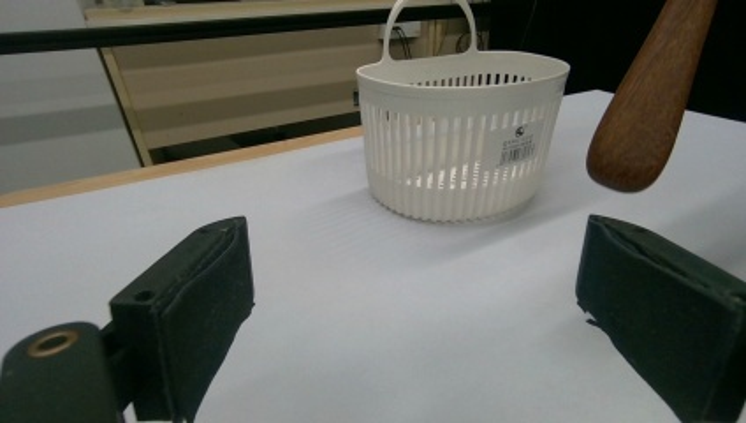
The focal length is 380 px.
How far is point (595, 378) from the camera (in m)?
0.172
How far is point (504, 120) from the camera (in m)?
0.244
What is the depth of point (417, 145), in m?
0.259
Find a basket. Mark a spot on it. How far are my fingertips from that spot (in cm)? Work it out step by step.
Where the fingertips would meet: at (406, 237), depth ~ 11.4 cm
Basket: at (460, 110), depth ~ 23.6 cm
Ahead = object depth - fingertip depth = 23.6 - 11.4 = 12.2 cm
Right of the fingertips ~ 4.4 cm
Down from the fingertips ~ -7.0 cm
Straight-line distance = sqrt(ahead**2 + right**2 + down**2) = sqrt(12.2**2 + 4.4**2 + (-7.0)**2) = 14.7 cm
